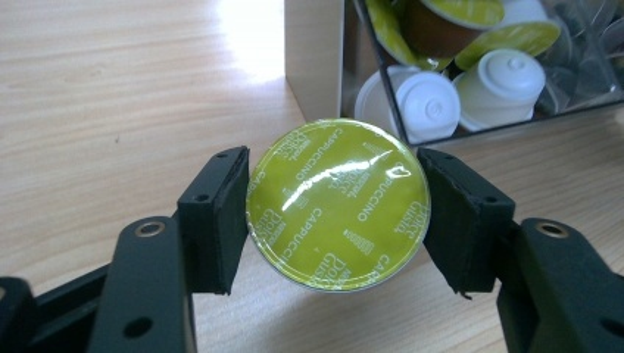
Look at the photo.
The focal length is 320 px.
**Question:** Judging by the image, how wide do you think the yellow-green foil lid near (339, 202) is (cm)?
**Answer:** Probably around 5 centimetres.

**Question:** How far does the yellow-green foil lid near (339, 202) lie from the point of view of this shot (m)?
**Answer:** Estimated at 0.09 metres.

